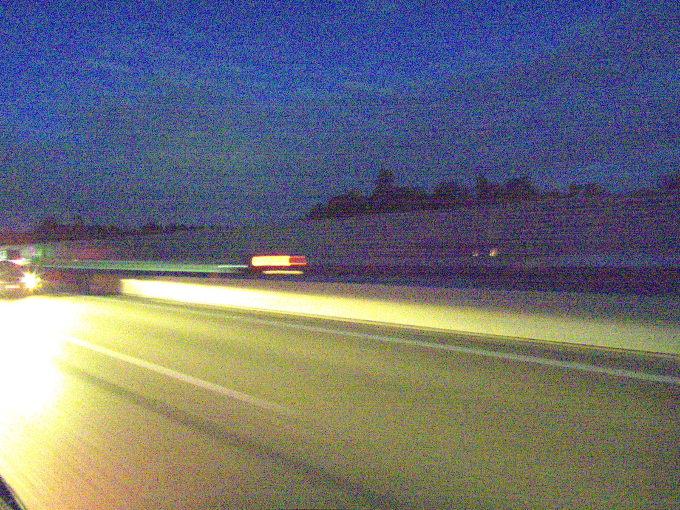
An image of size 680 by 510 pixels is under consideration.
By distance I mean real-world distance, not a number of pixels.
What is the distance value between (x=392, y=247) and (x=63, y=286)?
21.0 metres

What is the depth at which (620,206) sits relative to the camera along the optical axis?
22925 millimetres

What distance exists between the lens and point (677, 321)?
6.17m

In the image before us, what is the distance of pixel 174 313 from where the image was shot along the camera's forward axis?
1153cm

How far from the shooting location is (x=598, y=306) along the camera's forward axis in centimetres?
675

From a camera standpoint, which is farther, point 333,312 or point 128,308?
point 128,308

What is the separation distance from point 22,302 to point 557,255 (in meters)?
26.0

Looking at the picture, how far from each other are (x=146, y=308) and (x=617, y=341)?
11.7m

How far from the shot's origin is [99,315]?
36.5 feet

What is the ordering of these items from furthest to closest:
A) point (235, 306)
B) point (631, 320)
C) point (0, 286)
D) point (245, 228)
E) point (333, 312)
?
1. point (245, 228)
2. point (0, 286)
3. point (235, 306)
4. point (333, 312)
5. point (631, 320)

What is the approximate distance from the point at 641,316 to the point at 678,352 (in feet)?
1.99

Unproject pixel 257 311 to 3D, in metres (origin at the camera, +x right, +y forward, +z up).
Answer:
(-2.26, 11.45, -1.49)

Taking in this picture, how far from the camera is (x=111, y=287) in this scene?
58.0ft

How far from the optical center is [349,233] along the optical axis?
3400 centimetres

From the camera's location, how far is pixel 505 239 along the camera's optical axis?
26538 mm

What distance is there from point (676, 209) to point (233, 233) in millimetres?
35046

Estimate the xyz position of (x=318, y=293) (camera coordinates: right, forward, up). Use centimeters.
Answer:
(-53, 1028, -90)

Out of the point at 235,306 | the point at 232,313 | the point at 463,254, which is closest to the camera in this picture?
the point at 232,313

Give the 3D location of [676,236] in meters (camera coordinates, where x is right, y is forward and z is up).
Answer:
(16.31, 21.64, 0.90)

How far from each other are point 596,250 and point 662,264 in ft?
9.20

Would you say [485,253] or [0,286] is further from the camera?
[485,253]

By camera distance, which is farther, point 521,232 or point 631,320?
point 521,232

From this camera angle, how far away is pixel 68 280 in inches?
836
